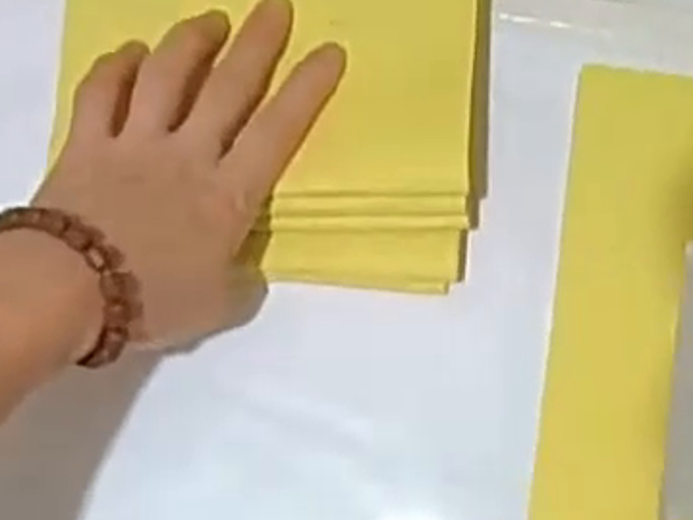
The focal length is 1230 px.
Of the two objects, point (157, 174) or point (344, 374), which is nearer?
point (157, 174)

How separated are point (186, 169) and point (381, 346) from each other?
10.9 centimetres

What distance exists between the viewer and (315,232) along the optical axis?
0.482m

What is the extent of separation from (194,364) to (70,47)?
0.444ft

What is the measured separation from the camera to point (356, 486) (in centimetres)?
48.0

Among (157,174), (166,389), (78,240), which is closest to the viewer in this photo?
(78,240)

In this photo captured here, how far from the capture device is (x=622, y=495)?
1.430 feet

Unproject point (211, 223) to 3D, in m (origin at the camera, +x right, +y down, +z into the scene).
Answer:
(-0.047, -0.013, 0.441)

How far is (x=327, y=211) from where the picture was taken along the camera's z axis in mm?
481

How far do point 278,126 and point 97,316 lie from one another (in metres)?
0.109

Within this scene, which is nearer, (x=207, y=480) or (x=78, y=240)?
(x=78, y=240)

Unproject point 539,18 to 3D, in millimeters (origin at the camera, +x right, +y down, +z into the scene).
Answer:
(83, -104, 524)

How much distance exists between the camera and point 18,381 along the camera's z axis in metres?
0.384

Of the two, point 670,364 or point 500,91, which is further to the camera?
point 500,91

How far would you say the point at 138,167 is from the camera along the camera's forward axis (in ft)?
1.472

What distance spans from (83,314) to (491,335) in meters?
0.168

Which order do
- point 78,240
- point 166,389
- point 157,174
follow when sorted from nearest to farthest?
point 78,240 < point 157,174 < point 166,389

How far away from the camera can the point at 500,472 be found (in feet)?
1.553

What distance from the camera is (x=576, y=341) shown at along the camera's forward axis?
1.504 feet

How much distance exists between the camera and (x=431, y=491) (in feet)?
1.561

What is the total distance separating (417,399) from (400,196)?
8.1 cm

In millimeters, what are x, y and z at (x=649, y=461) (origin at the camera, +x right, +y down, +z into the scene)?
(110, 73, 438)

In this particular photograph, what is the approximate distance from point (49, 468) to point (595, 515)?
207 mm
